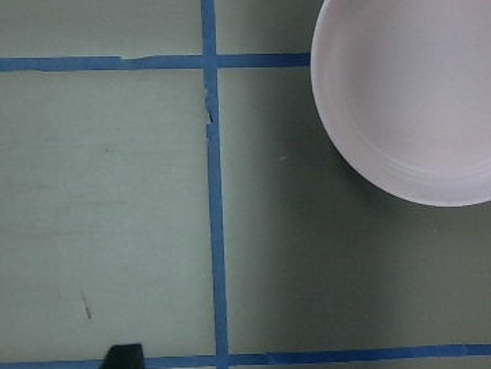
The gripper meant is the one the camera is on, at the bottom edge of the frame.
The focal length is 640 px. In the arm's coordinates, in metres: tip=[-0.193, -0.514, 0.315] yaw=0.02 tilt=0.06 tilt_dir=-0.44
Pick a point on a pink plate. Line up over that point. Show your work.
Pink plate: pixel (454, 59)
Spot straight below the gripper: (283, 143)
Offset right in the picture ≈ 0.126 m
Offset up in the picture ≈ 0.060 m
Picture right, in the arm's axes = (cos(yaw), sin(yaw)) = (cos(0.02), sin(0.02)) = (1.000, 0.020)
Picture up, in the arm's axes = (-sin(yaw), cos(yaw)) = (-0.020, 1.000)
Move = offset right * picture right + offset up * picture up = 0.126 * (1.000, 0.020) + 0.060 * (-0.020, 1.000) = (0.125, 0.063) m
Target = tip + move = (-0.193, -0.514) + (0.125, 0.063) = (-0.068, -0.451) m
Distance to move = sqrt(0.125^2 + 0.063^2) = 0.140 m
Already lined up (within 0.02 m)? 0.140 >= 0.02, so no
